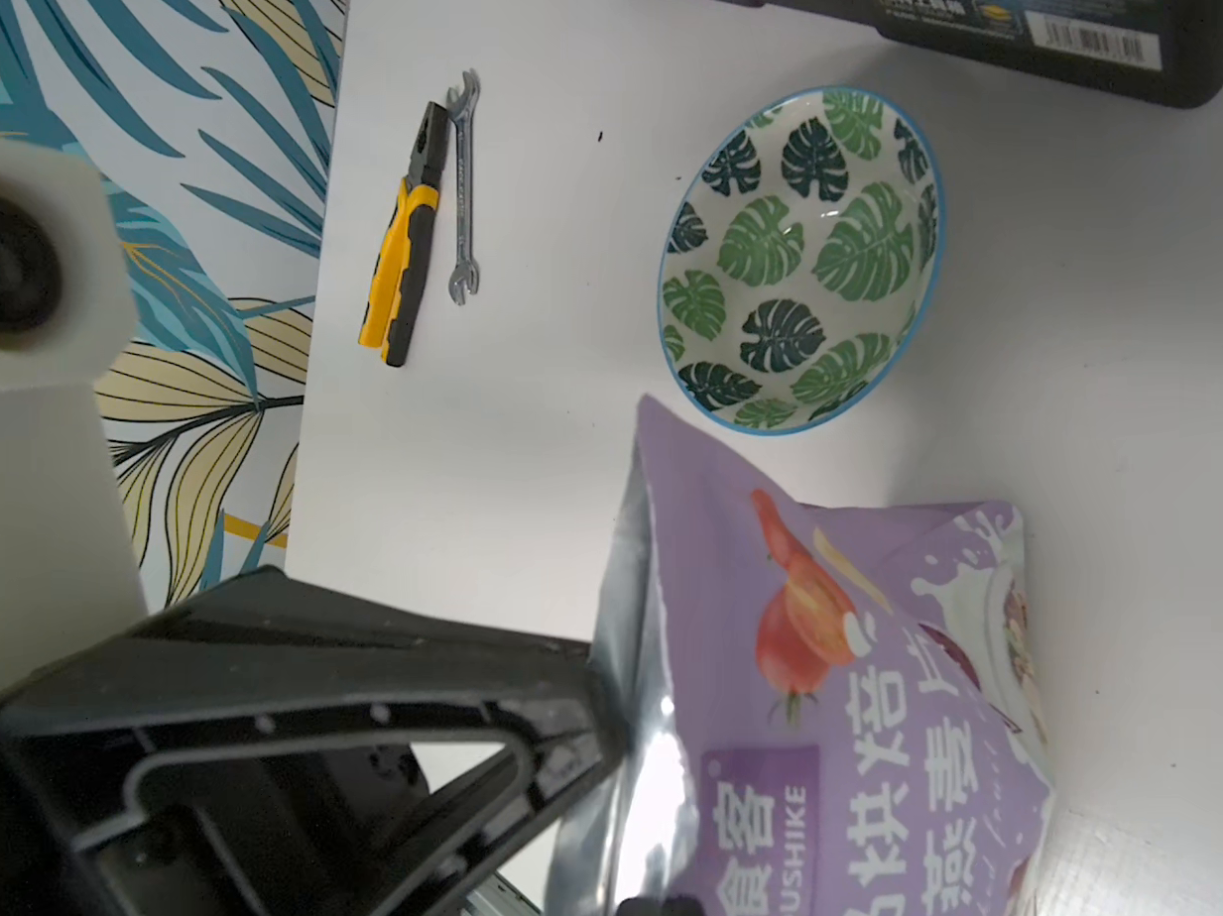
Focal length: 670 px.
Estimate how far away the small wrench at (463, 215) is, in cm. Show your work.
Actual size ≈ 15.6 cm
Opposite edges: (463, 72), (463, 303)
Size in the image = 303 - 72 = 231 px
Depth = focal length · actual size / size in the image = 670 · 15.6 / 231 = 45.2 cm
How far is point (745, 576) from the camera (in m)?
0.114
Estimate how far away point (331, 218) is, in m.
0.598
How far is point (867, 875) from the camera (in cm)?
12.2
